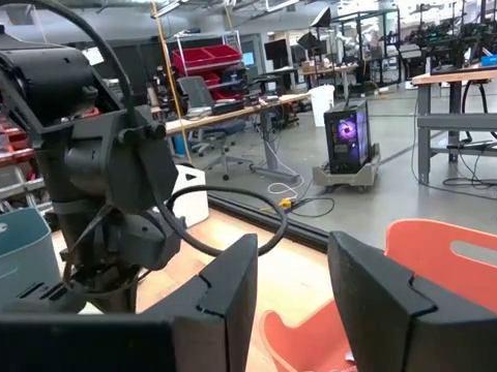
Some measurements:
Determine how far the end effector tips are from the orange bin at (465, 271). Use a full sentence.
The gap from the gripper tips to the orange bin at (465, 271) is around 25.4 cm.
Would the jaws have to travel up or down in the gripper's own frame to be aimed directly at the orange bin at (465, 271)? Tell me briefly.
You'd move down.
